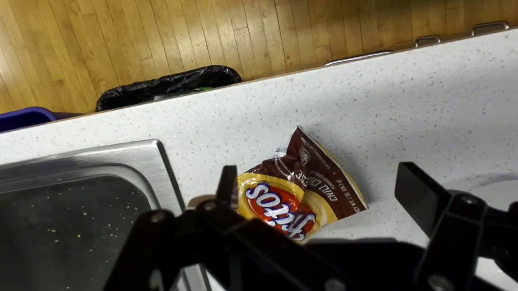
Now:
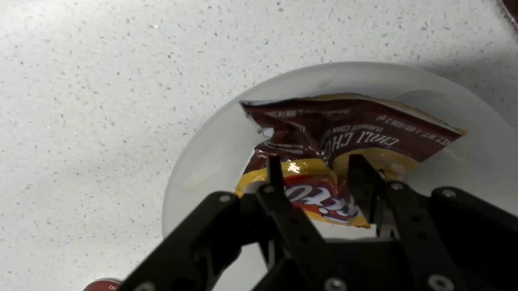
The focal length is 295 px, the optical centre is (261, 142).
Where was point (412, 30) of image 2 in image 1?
out of view
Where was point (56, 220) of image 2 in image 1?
hidden
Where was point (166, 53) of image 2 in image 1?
[397, 136]
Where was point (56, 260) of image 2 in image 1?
hidden
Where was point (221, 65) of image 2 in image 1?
[435, 145]
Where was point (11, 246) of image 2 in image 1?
hidden
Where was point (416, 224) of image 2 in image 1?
on the gripper
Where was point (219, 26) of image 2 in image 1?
[439, 120]
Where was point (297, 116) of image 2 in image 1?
moved
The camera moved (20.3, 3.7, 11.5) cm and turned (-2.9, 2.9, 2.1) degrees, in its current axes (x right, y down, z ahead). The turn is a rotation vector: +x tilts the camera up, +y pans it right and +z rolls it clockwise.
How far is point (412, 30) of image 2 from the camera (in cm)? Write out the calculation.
Match in image 1: out of view, so can't triangulate
Depth ≈ 20.6 cm
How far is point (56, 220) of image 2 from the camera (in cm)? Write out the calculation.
Match in image 1: hidden, so can't triangulate
Depth ≈ 27.5 cm
